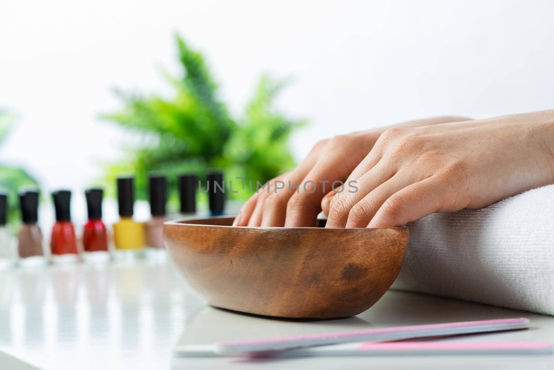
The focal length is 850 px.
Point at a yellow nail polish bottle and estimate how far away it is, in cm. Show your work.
Pixel: (126, 222)
Edges: (124, 177), (130, 256)
Size in the image = √((130 - 124)² + (256 - 177)²) = 79 px
True size ≈ 7.1 cm
Distance = focal length × true size / size in the image = 850 × 7.1 / 79 = 76.4 cm
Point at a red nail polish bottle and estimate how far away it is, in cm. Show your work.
Pixel: (95, 227)
Edges: (94, 188), (96, 260)
Size in the image = √((96 - 94)² + (260 - 188)²) = 72 px
True size ≈ 6.4 cm
Distance = focal length × true size / size in the image = 850 × 6.4 / 72 = 75.6 cm
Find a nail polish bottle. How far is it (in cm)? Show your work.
Pixel: (156, 216)
Edges: (153, 256), (159, 176)
Size in the image = √((159 - 153)² + (256 - 176)²) = 80 px
True size ≈ 7.3 cm
Distance = focal length × true size / size in the image = 850 × 7.3 / 80 = 77.6 cm
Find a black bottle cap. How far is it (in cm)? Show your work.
Pixel: (216, 192)
Edges: (215, 172), (217, 213)
Size in the image = √((217 - 215)² + (213 - 172)²) = 41 px
True size ≈ 3.8 cm
Distance = focal length × true size / size in the image = 850 × 3.8 / 41 = 78.8 cm
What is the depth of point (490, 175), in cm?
45.6
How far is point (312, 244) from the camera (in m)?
0.435
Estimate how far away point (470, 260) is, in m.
0.468
